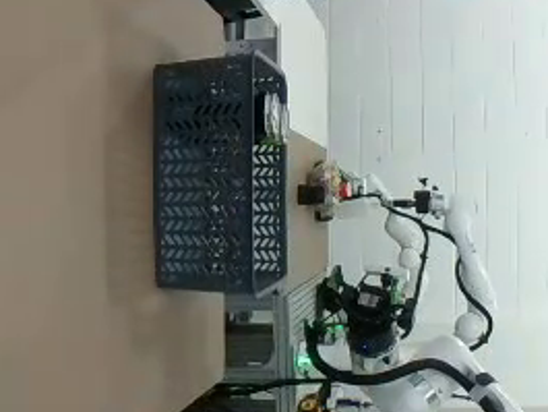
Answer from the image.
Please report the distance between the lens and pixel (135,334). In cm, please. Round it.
85 centimetres
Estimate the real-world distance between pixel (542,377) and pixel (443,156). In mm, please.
1404 millimetres
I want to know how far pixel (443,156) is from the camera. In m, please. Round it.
4.26 metres
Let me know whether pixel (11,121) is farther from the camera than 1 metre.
no
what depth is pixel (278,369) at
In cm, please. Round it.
278 centimetres
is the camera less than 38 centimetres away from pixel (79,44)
no
